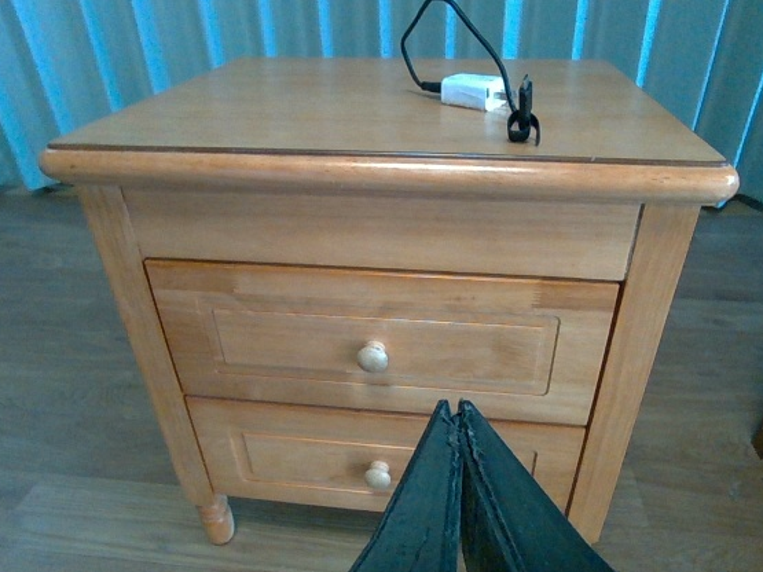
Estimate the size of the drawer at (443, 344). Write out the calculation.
Physical size: about 36.7 cm
Edge pixels: (164, 329), (602, 354)
Apparent size = sqrt((602 - 164)^2 + (354 - 329)^2) = 439 px
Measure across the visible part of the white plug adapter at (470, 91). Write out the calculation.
Physical size: about 5.5 cm
Edge pixels: (442, 89), (505, 94)
Apparent size = sqrt((505 - 442)^2 + (94 - 89)^2) = 63 px
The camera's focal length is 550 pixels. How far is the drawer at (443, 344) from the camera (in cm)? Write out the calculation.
Distance from the camera = focal length * physical size / apparent size = 550 * 36.7 / 439 = 46.0 cm
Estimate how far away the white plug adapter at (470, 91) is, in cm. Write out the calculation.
Distance from the camera = focal length * physical size / apparent size = 550 * 5.5 / 63 = 48.0 cm
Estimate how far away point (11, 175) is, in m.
1.577
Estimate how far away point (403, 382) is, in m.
0.472
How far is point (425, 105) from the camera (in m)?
0.477
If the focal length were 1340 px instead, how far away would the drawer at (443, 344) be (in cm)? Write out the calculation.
Distance from the camera = focal length * physical size / apparent size = 1340 * 36.7 / 439 = 112.0 cm
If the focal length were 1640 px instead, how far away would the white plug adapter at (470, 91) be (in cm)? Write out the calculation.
Distance from the camera = focal length * physical size / apparent size = 1640 * 5.5 / 63 = 143.2 cm
